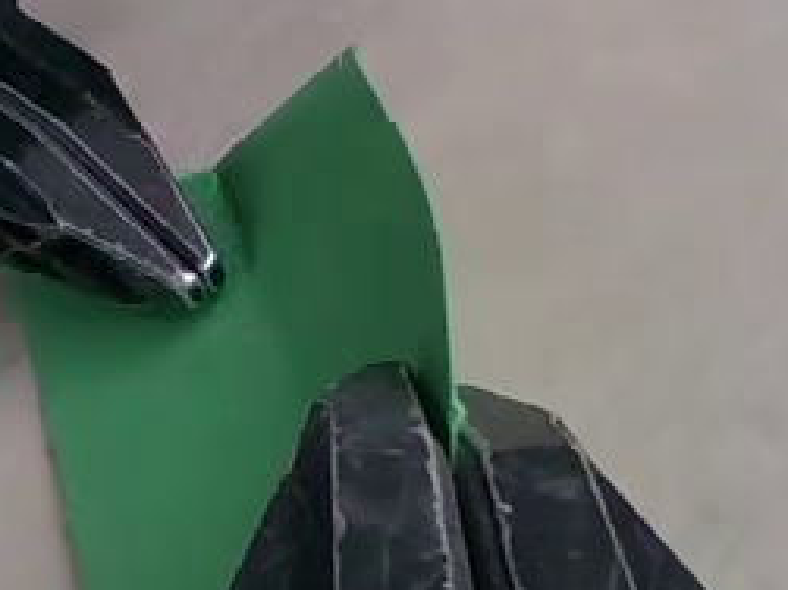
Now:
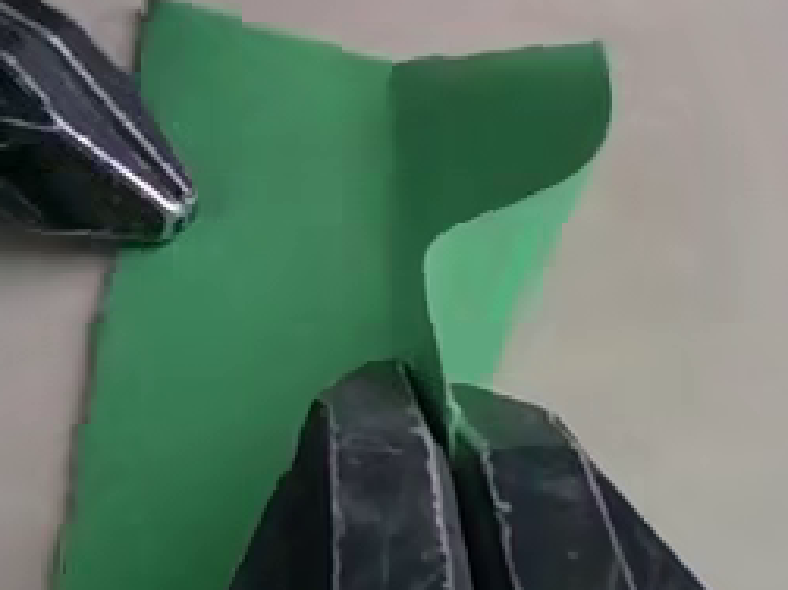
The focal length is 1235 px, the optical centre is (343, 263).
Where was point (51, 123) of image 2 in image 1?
moved
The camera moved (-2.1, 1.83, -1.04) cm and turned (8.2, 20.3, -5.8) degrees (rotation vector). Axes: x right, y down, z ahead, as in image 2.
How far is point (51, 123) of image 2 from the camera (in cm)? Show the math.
In image 1: it moved, so can't triangulate
Depth ≈ 15.5 cm
